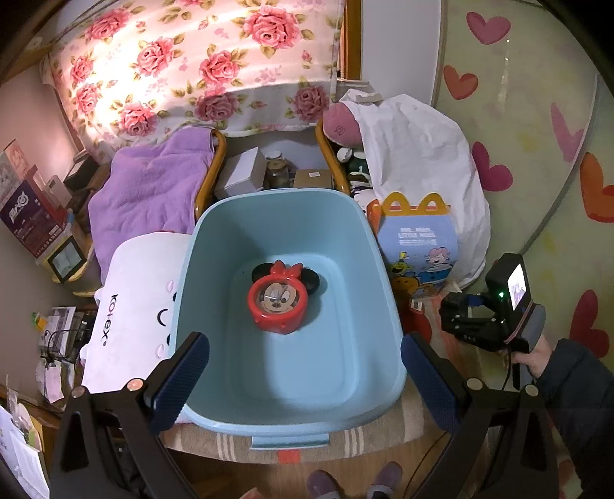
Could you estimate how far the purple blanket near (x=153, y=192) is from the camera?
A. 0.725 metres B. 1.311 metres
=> A
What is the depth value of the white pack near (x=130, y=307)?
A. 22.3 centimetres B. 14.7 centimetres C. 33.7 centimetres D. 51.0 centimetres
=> C
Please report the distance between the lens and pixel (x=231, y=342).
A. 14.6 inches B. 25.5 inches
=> A
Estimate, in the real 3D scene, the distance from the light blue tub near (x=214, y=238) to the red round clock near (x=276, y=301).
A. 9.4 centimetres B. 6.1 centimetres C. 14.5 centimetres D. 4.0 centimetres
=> C
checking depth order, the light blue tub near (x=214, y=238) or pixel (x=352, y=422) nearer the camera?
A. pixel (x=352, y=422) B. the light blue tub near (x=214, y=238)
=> A
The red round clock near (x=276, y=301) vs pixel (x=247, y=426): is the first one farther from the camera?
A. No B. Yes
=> B
